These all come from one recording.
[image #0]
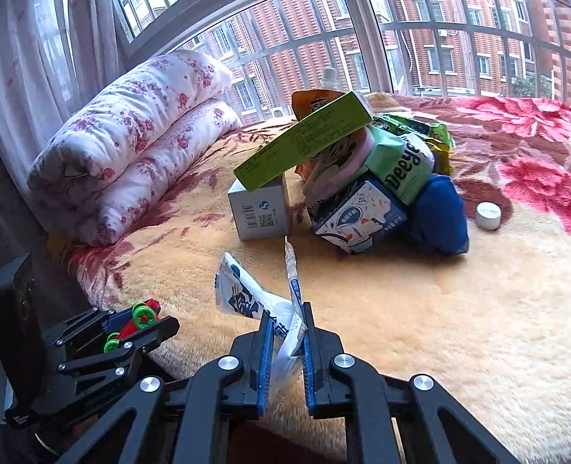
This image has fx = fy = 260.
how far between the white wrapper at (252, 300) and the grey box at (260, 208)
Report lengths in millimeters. 154 millimeters
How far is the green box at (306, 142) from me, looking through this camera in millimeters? 210 millimeters
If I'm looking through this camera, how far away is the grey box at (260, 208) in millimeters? 279 millimeters
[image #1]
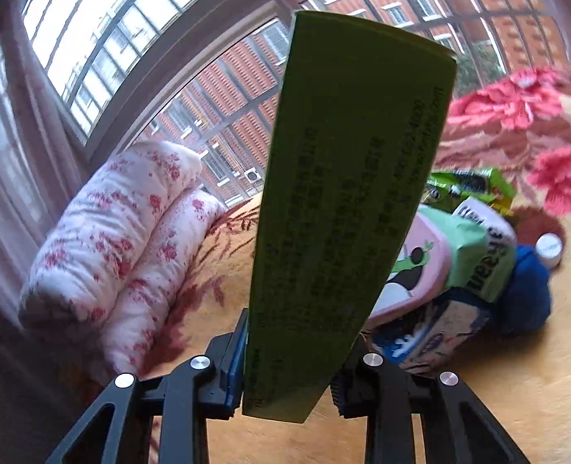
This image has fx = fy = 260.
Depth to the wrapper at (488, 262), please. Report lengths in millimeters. 117 millimeters
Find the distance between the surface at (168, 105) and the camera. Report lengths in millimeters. 730 millimeters
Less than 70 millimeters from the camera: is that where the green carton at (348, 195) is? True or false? True
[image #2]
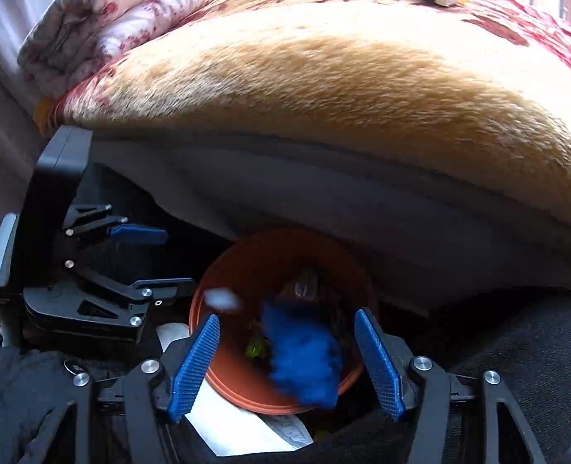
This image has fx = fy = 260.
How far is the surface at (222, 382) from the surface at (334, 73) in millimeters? 325 millimeters
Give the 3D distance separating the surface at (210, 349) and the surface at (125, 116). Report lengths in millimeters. 238 millimeters
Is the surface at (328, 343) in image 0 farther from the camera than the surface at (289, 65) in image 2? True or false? False
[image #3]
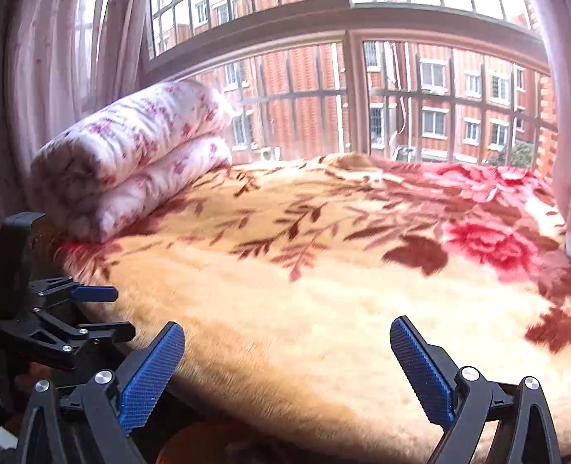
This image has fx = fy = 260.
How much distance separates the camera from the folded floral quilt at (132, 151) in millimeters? 482 millimeters
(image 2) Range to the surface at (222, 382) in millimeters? 270 millimeters
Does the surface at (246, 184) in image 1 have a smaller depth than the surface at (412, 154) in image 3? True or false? False
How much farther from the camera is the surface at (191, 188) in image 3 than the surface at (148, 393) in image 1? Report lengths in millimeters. 614 millimeters
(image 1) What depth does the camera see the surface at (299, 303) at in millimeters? 63 millimeters
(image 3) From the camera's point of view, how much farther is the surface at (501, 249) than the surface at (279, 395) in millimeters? 138 millimeters
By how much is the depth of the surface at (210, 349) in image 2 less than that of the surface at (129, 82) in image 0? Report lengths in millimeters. 361 millimeters
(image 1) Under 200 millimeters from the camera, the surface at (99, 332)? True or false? False
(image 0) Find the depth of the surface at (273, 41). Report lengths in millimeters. 674 millimeters
